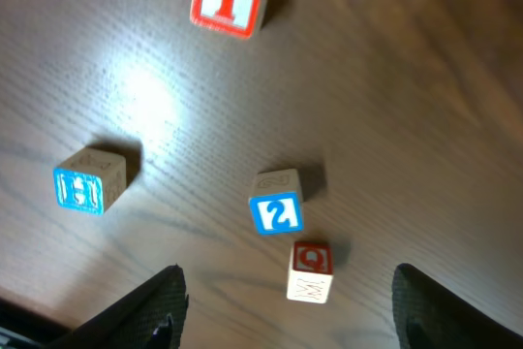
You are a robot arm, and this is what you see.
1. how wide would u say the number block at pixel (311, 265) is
3.1cm
